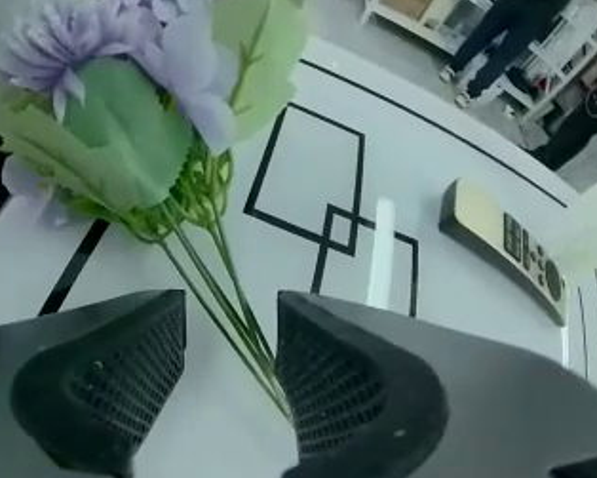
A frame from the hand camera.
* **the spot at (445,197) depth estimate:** 21.2 centimetres
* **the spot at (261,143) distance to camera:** 17.2 centimetres
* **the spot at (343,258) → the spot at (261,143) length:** 8.4 centimetres
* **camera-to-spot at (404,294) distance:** 17.7 centimetres
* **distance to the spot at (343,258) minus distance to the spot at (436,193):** -5.0 centimetres
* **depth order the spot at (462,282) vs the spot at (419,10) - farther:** the spot at (419,10)
